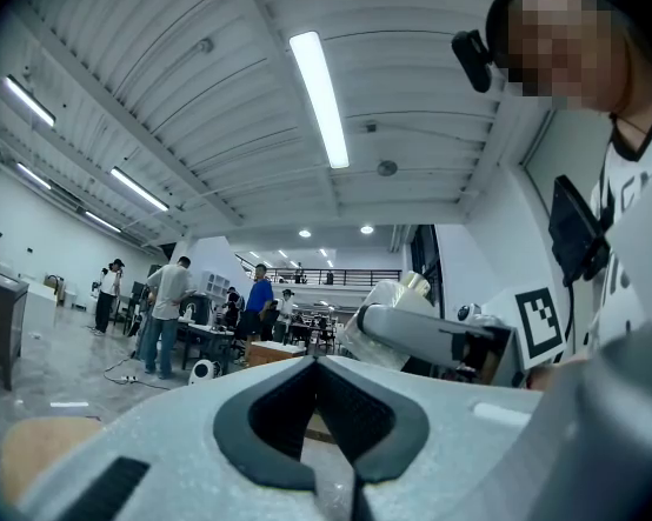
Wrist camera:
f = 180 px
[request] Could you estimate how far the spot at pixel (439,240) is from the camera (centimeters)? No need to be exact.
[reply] 334
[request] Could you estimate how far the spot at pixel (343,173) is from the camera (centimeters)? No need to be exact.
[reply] 212
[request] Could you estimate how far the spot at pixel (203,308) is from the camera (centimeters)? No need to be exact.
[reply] 316
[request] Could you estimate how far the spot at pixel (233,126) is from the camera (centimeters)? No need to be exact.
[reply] 149
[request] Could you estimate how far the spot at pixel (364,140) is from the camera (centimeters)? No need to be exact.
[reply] 166
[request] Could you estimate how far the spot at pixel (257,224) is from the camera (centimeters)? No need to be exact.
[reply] 303
